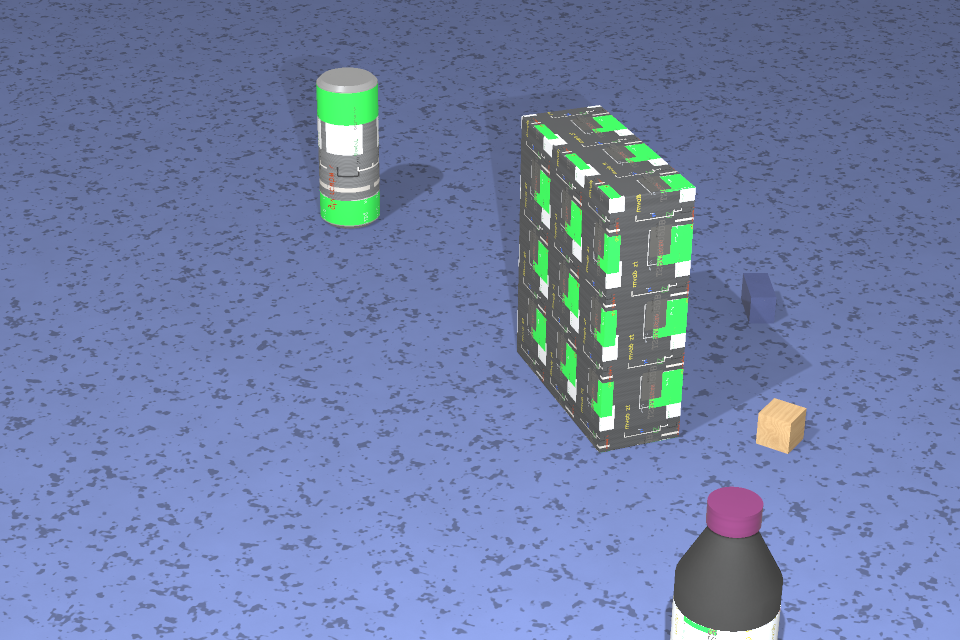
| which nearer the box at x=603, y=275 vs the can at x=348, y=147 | The box |
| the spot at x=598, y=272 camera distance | 132 cm |
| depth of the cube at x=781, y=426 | 137 cm |
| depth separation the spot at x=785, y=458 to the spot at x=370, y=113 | 28 cm |
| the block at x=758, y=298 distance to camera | 154 cm |
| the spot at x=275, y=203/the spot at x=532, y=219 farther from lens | The spot at x=275, y=203 |
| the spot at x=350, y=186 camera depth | 167 cm |
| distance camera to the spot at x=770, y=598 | 103 cm |
